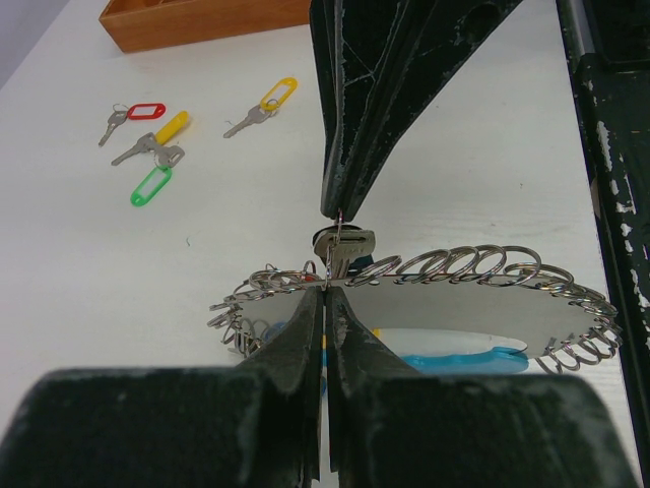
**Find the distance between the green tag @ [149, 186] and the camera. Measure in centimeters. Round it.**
It's about 37 cm away.

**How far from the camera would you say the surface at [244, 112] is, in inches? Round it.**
16 in.

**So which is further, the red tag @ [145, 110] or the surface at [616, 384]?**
The red tag @ [145, 110], by depth.

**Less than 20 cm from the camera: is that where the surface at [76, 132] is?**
No

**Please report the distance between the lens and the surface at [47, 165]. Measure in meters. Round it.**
It's about 0.43 m away.

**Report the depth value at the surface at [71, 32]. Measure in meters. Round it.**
Somewhere near 0.58 m.

